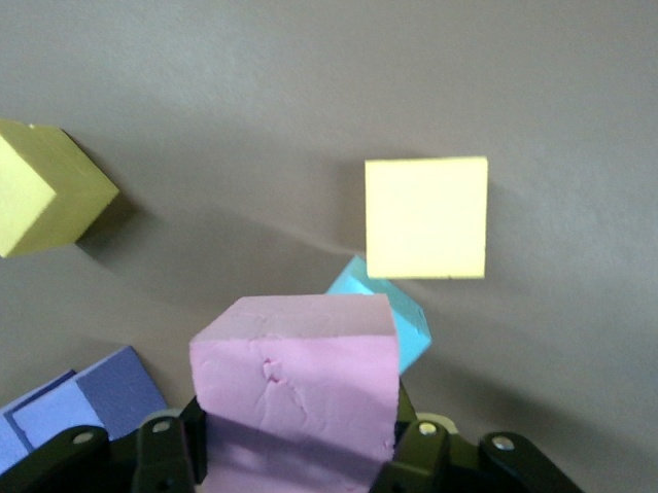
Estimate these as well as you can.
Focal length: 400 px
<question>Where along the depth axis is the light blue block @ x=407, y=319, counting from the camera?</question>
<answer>8.8 in</answer>
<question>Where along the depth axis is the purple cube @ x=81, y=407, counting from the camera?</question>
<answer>10.2 in</answer>
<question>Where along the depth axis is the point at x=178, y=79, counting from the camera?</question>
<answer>10.7 in</answer>
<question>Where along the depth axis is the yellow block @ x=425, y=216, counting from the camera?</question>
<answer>7.9 in</answer>
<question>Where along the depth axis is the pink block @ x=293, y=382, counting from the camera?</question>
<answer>4.4 in</answer>
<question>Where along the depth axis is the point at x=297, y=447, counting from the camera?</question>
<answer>4.5 in</answer>
